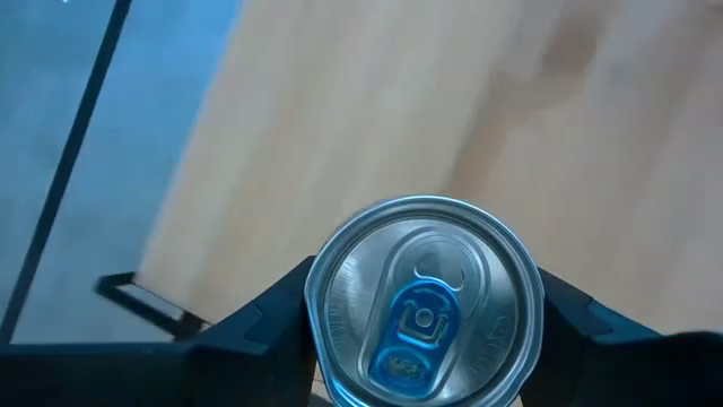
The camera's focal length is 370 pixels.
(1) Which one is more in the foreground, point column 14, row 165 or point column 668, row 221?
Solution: point column 668, row 221
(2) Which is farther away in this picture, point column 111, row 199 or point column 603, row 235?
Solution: point column 111, row 199
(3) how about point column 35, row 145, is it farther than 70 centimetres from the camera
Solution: yep
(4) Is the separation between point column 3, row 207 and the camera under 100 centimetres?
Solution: nope
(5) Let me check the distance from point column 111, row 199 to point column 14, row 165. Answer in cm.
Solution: 52
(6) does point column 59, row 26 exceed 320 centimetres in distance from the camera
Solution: nope
